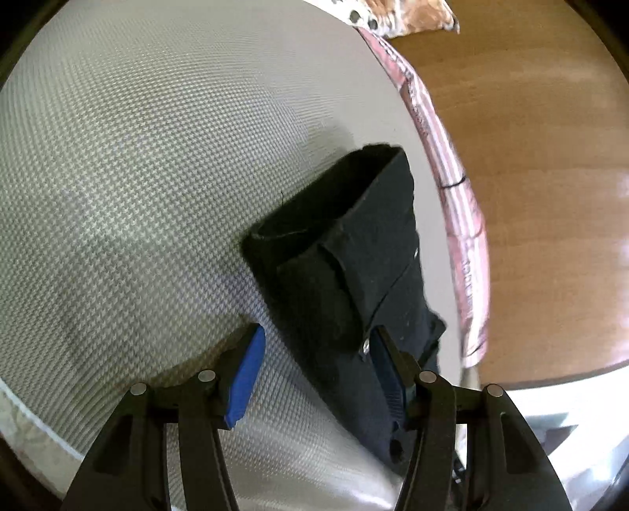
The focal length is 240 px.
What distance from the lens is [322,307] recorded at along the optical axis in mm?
106

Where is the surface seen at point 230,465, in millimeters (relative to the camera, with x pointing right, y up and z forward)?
(-45, -105, 89)

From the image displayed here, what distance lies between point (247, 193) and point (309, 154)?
69 mm

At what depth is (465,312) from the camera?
622mm

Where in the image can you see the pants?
(354, 283)

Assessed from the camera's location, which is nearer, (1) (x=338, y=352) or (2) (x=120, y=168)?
(2) (x=120, y=168)

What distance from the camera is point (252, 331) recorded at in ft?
0.339

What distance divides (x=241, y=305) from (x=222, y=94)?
12.3cm

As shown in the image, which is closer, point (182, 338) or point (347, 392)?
point (182, 338)

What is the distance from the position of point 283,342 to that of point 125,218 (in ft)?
0.335

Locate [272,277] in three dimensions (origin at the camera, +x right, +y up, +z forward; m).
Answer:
(-0.021, -0.006, 0.118)

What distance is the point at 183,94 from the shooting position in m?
0.091

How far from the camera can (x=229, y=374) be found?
0.250 feet

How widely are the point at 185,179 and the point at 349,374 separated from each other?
134mm

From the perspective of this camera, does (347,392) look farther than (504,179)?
No

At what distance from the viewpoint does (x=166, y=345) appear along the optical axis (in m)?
0.083

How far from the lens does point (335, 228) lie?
10.4 cm

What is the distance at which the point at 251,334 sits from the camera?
0.101 metres
